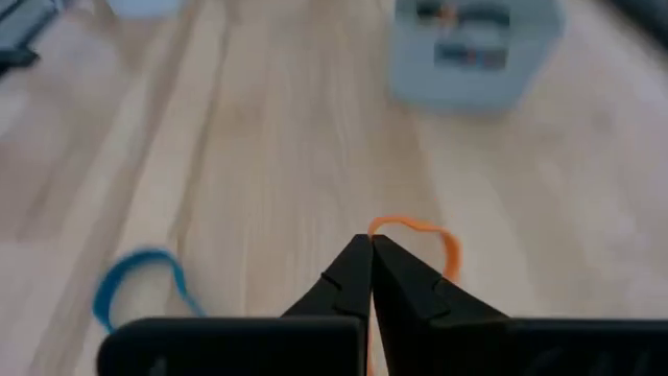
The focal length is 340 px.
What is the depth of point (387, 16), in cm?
42.4
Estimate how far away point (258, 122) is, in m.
0.310
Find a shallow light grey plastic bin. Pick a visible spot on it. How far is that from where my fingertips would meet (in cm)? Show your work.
Where the fingertips would meet: pixel (368, 247), depth ≈ 10.9 cm
Shallow light grey plastic bin: pixel (439, 85), depth ≈ 29.9 cm
Forward = object depth - fingertip depth = 29.9 - 10.9 = 19.0 cm
Right of the fingertips ≈ 8.2 cm
Down from the fingertips ≈ -11.2 cm
Total distance = √(forward² + right² + down²) = √(19.0² + 8.2² + (-11.2)²) = 23.5 cm
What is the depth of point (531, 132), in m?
0.300
